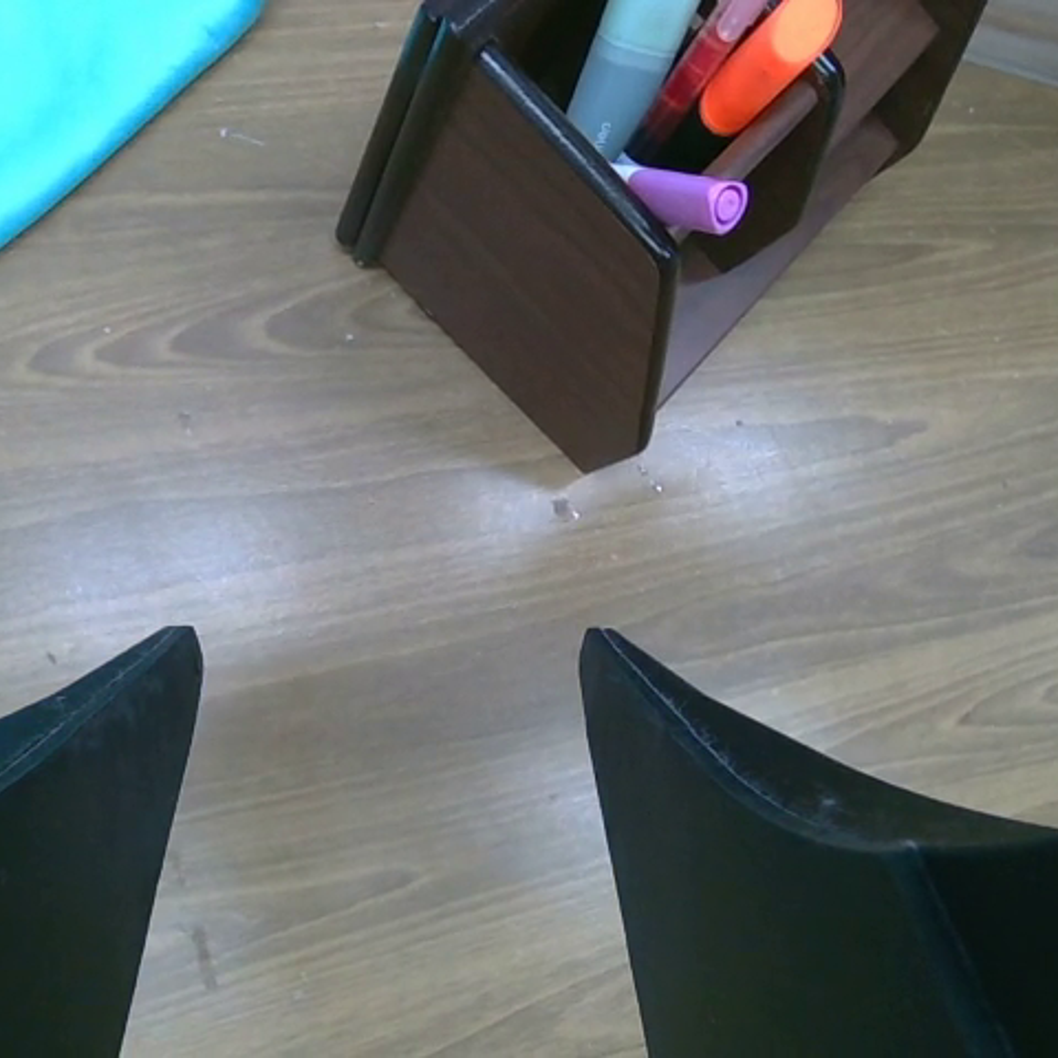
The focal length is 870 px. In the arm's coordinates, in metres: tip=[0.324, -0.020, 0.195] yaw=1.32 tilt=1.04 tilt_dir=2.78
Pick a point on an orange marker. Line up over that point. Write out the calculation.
Orange marker: at (765, 58)
Spot straight below the gripper: (316, 663)
Error right in the picture ≈ 0.098 m
Error up in the picture ≈ 0.146 m
Picture right, in the arm's axes = (cos(yaw), sin(yaw)) = (cos(1.32), sin(1.32)) = (0.248, 0.969)
Picture up, in the arm's axes = (-sin(yaw), cos(yaw)) = (-0.969, 0.248)
Move = error right × picture right + error up × picture up = 0.098 × (0.248, 0.969) + 0.146 × (-0.969, 0.248) = (-0.117, 0.131) m
Target = tip + move = (0.324, -0.020) + (-0.117, 0.131) = (0.207, 0.111) m
Distance to move = √((-0.117)² + 0.131²) = 0.176 m
Lined up to begin with (within 0.02 m)? 0.176 ≥ 0.02, so no
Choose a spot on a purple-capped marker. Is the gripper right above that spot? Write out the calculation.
Purple-capped marker: at (686, 197)
Spot straight below the gripper: (316, 663)
Error right in the picture ≈ 0.076 m
Error up in the picture ≈ 0.109 m
Picture right, in the arm's axes = (cos(yaw), sin(yaw)) = (cos(1.32), sin(1.32)) = (0.248, 0.969)
Picture up, in the arm's axes = (-sin(yaw), cos(yaw)) = (-0.969, 0.248)
Move = error right × picture right + error up × picture up = 0.076 × (0.248, 0.969) + 0.109 × (-0.969, 0.248) = (-0.087, 0.101) m
Target = tip + move = (0.324, -0.020) + (-0.087, 0.101) = (0.237, 0.081) m
Distance to move = √((-0.087)² + 0.101²) = 0.133 m
Lined up (within 0.02 m)? 0.133 ≥ 0.02, so no
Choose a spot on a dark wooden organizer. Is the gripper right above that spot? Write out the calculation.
Dark wooden organizer: at (530, 245)
Spot straight below the gripper: (316, 663)
Error right in the picture ≈ 0.054 m
Error up in the picture ≈ 0.120 m
Picture right, in the arm's axes = (cos(yaw), sin(yaw)) = (cos(1.32), sin(1.32)) = (0.248, 0.969)
Picture up, in the arm's axes = (-sin(yaw), cos(yaw)) = (-0.969, 0.248)
Move = error right × picture right + error up × picture up = 0.054 × (0.248, 0.969) + 0.120 × (-0.969, 0.248) = (-0.103, 0.082) m
Target = tip + move = (0.324, -0.020) + (-0.103, 0.082) = (0.221, 0.062) m
Distance to move = √((-0.103)² + 0.082²) = 0.132 m
Lined up (within 0.02 m)? 0.132 ≥ 0.02, so no
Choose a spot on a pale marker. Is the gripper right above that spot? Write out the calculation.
Pale marker: at (629, 67)
Spot straight below the gripper: (316, 663)
Error right in the picture ≈ 0.074 m
Error up in the picture ≈ 0.161 m
Picture right, in the arm's axes = (cos(yaw), sin(yaw)) = (cos(1.32), sin(1.32)) = (0.248, 0.969)
Picture up, in the arm's axes = (-sin(yaw), cos(yaw)) = (-0.969, 0.248)
Move = error right × picture right + error up × picture up = 0.074 × (0.248, 0.969) + 0.161 × (-0.969, 0.248) = (-0.138, 0.112) m
Target = tip + move = (0.324, -0.020) + (-0.138, 0.112) = (0.186, 0.092) m
Distance to move = √((-0.138)² + 0.112²) = 0.178 m
Lined up (within 0.02 m)? 0.178 ≥ 0.02, so no
